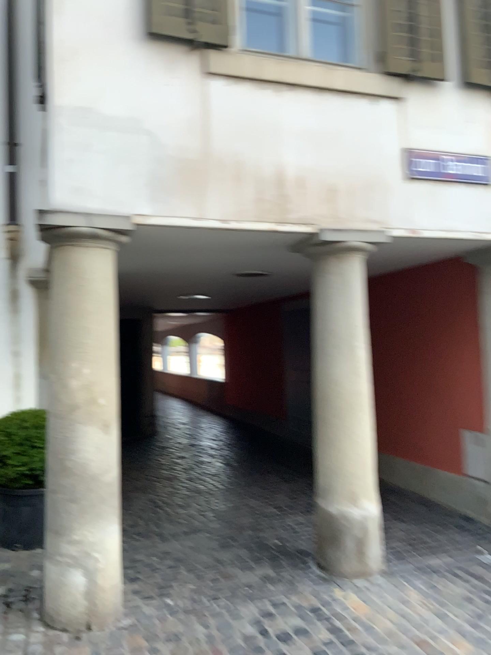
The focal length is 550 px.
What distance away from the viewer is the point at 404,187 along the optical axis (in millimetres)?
3693

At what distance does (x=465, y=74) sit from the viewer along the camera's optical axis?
12.8 feet

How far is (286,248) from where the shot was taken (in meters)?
3.82

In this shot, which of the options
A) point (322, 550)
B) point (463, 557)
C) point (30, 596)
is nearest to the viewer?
point (30, 596)

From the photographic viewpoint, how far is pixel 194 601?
3.19 m

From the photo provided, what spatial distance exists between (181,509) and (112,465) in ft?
6.49

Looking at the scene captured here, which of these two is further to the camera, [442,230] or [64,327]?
[442,230]

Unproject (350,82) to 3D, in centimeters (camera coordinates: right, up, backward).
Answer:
(70, 157, -360)

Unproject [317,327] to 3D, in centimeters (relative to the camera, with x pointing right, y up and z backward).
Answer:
(49, -5, -371)

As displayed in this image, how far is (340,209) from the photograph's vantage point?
11.6ft

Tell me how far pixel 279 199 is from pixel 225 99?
68cm

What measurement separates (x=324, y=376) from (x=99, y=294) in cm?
155

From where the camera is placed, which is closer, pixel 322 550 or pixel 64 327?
pixel 64 327

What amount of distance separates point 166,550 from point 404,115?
3470mm

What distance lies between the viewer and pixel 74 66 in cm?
303

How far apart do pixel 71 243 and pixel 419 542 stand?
3.24 metres

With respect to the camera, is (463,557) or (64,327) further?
(463,557)

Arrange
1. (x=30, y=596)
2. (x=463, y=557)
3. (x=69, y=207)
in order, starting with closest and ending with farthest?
(x=69, y=207) < (x=30, y=596) < (x=463, y=557)

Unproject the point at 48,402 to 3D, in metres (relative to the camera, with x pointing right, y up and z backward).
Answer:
(-1.08, -0.45, -3.01)

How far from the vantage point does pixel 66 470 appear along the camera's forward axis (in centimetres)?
294

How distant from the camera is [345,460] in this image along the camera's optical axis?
3510 mm

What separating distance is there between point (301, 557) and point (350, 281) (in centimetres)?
193

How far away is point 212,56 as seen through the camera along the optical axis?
10.8ft
